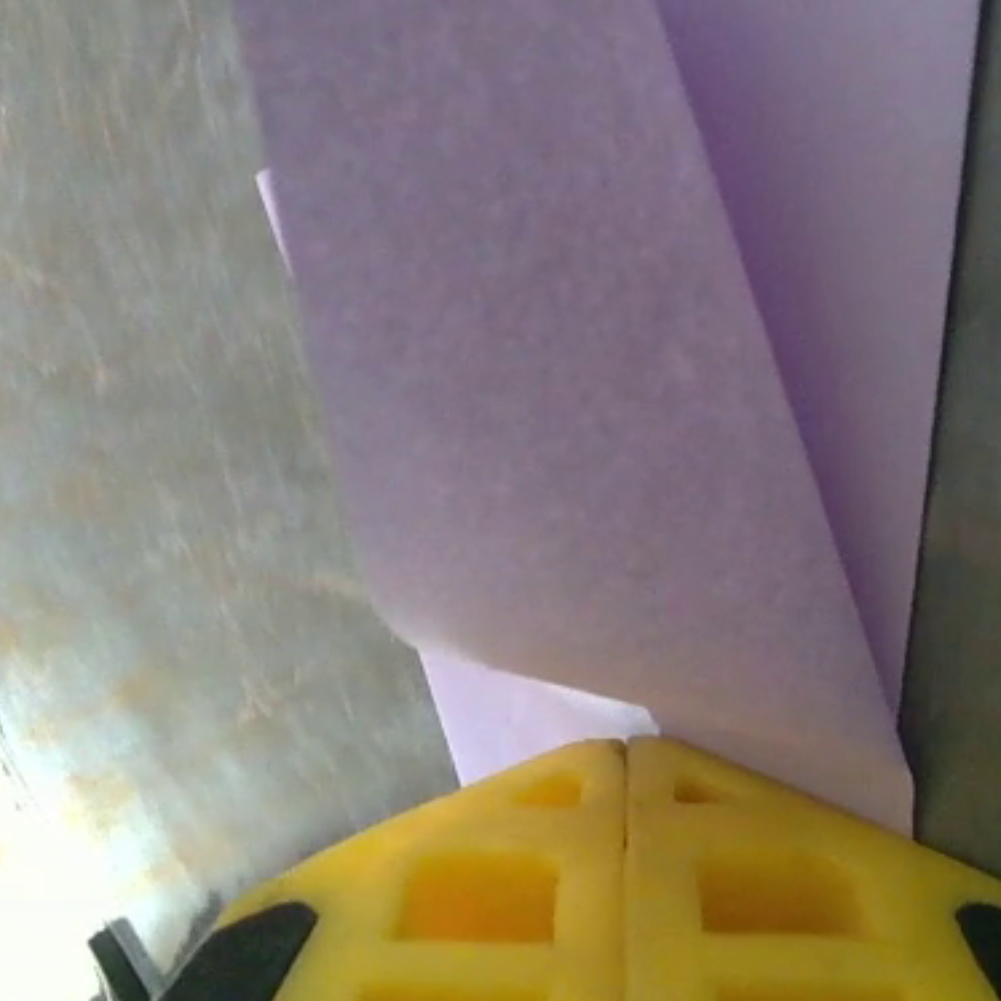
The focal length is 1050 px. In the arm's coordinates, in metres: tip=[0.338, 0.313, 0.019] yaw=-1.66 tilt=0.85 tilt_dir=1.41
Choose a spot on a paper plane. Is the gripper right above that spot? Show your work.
Paper plane: at (541, 381)
Spot straight below the gripper: (648, 785)
Gap right in the picture ≈ 0.008 m (measured in the arm's xy plane; from this camera angle, the point appears left of the landing spot)
Gap up in the picture ≈ 0.046 m
Picture right, in the arm's axes = (cos(yaw), sin(yaw)) = (cos(-1.66), sin(-1.66)) = (-0.089, -0.996)
Picture up, in the arm's axes = (-sin(yaw), cos(yaw)) = (0.996, -0.089)
Move = gap right · picture right + gap up · picture up = 0.008 · (-0.089, -0.996) + 0.046 · (0.996, -0.089) = (0.045, -0.012) m
Goal = tip + move = (0.338, 0.313) + (0.045, -0.012) = (0.383, 0.301) m
Distance to move = √(0.045² + (-0.012)²) = 0.047 m
Lined up (within 0.02 m)? 0.047 ≥ 0.02, so no
